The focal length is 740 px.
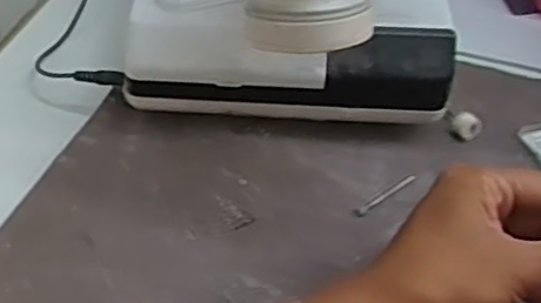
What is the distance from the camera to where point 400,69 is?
1.460 feet

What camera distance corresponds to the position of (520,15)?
1.909ft

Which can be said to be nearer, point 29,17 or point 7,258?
point 7,258

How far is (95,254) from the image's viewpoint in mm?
397

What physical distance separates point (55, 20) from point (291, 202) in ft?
0.789

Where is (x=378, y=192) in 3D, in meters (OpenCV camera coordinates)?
(0.062, 0.025, 0.449)

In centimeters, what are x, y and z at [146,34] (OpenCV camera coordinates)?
(-7.7, -7.1, 45.1)

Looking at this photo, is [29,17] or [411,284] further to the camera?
[29,17]

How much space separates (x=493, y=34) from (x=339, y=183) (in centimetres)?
22.9

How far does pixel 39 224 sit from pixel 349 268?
0.577ft

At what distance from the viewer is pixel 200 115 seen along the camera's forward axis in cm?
48.2

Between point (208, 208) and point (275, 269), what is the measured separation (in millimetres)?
56

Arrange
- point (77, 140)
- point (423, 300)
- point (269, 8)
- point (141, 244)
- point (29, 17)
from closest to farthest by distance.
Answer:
point (423, 300) < point (269, 8) < point (141, 244) < point (77, 140) < point (29, 17)

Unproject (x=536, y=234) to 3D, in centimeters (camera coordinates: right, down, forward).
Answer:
(12.7, 4.1, 37.7)

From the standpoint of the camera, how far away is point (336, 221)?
0.434 meters

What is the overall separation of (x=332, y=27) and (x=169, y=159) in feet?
0.484

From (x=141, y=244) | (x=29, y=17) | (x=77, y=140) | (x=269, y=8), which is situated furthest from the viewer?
(x=29, y=17)

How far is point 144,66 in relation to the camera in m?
0.450

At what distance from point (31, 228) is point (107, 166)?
2.45 inches

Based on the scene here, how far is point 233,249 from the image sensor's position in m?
0.409

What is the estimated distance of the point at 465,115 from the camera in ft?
1.594

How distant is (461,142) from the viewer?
490 millimetres

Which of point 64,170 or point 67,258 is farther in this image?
point 64,170
